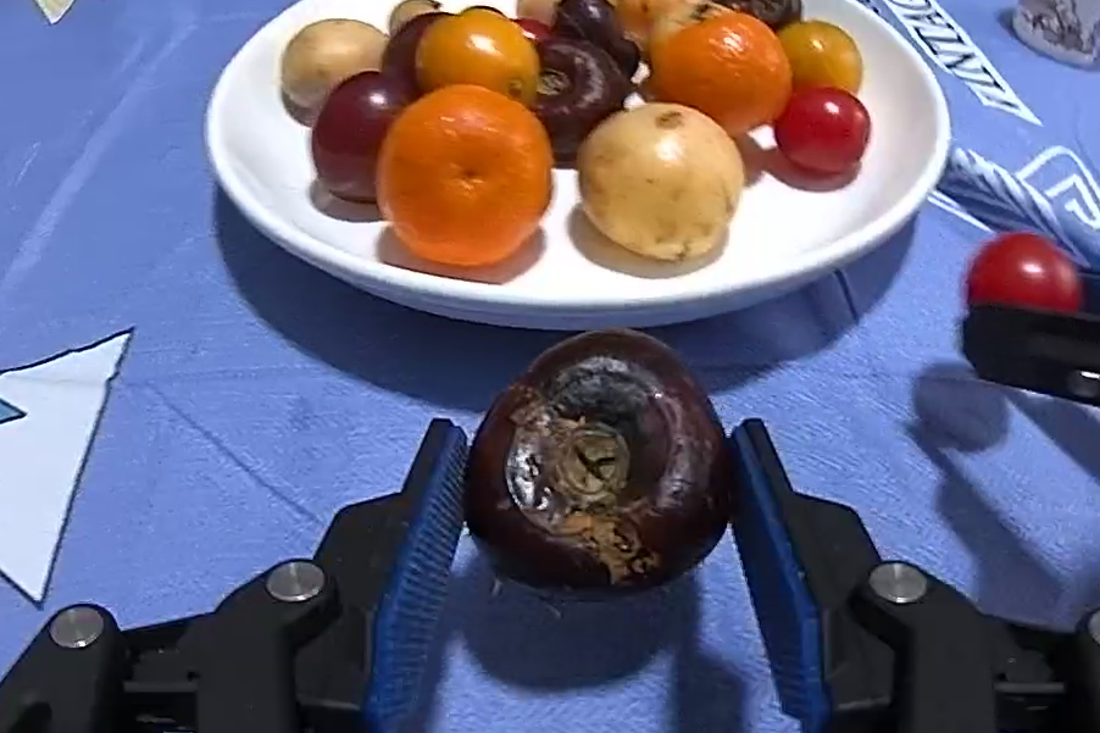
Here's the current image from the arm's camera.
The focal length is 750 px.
In a nearest-first ordering of the mangosteen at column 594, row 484 and the red tomato at column 825, row 126 by distance from the camera, would placing the red tomato at column 825, row 126 second be wrong or correct? Answer: correct
If some code reports x(the mangosteen) > x(the red tomato at column 825, row 126) for this photo, which way across the image, left or right, does its x-axis run? Answer: left
Suppose someone pokes the red tomato at column 825, row 126 so it slides right in the picture; does it go toward the centre or away from the centre of the frame? Answer: away from the centre
To touch the red tomato at column 825, row 126, would the camera have to travel farther than the mangosteen is from it? Answer: yes
